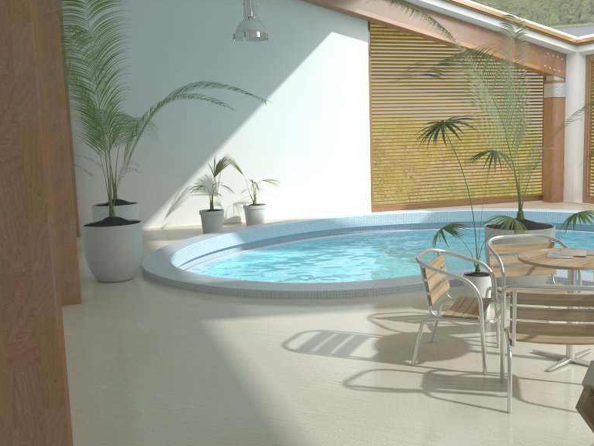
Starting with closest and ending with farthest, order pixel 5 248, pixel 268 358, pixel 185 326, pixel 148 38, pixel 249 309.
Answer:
pixel 5 248 < pixel 268 358 < pixel 185 326 < pixel 249 309 < pixel 148 38

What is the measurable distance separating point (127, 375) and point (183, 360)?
0.42 meters

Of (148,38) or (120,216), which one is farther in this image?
(148,38)

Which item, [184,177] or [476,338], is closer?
[476,338]

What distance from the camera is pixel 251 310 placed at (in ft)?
20.5

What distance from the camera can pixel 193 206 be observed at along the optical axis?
12.3 meters

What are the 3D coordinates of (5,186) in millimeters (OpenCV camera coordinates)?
(-738, -91, 1757)

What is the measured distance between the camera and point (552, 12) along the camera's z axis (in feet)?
60.7

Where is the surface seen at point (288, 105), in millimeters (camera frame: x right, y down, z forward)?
(-160, -2152, 12598)

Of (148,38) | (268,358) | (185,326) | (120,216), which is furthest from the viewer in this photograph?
(148,38)

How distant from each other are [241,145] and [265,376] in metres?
8.31

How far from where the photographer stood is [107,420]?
153 inches

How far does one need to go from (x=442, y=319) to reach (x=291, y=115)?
865 centimetres

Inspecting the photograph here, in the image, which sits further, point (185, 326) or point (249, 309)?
point (249, 309)

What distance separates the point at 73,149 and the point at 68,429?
10322 mm

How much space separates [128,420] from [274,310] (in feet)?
8.03

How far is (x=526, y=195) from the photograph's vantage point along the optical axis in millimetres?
14980

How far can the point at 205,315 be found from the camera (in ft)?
20.1

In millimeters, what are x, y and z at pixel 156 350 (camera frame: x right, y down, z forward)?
(-1050, 957, 5143)

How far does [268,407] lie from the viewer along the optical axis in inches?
157

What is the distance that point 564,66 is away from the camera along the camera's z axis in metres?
13.9

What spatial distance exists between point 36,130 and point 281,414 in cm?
256

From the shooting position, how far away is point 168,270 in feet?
25.7
